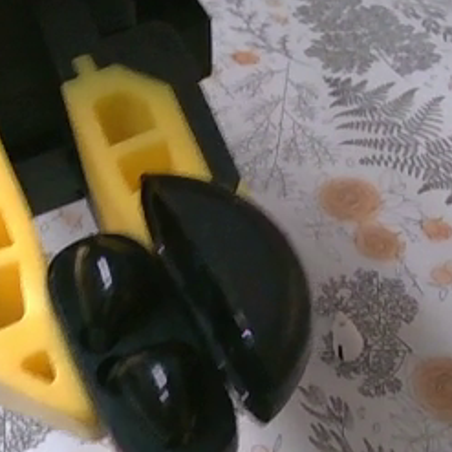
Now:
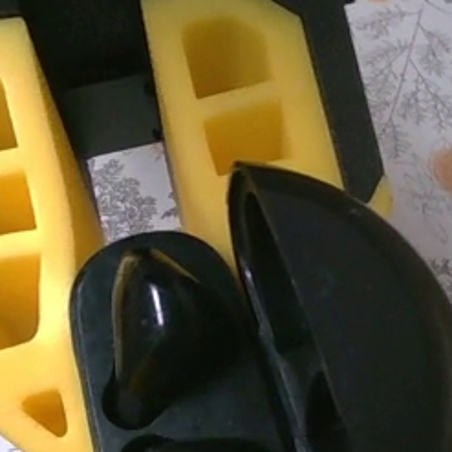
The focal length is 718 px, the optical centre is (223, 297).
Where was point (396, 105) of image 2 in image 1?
[278, 151]
